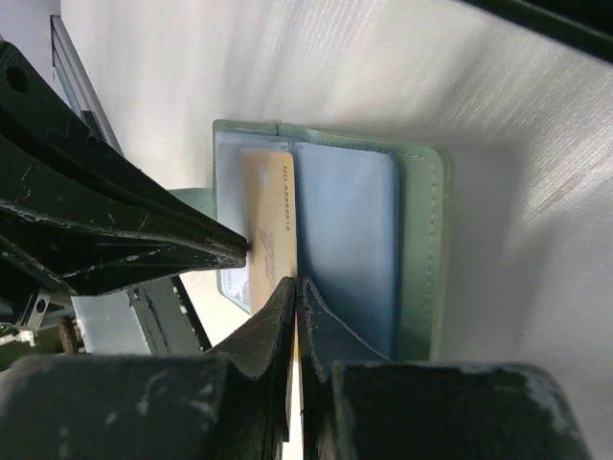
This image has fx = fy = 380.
Prompt: Horizontally in the photo, is the path from the green holder at pixel x=426, y=249 to the gold card at pixel x=268, y=212 to the right or to the left?
Response: Left.

Prompt: Camera-relative depth: does the green holder at pixel x=426, y=249 move closer or farther to get to the gold card at pixel x=268, y=212?
Response: Farther.

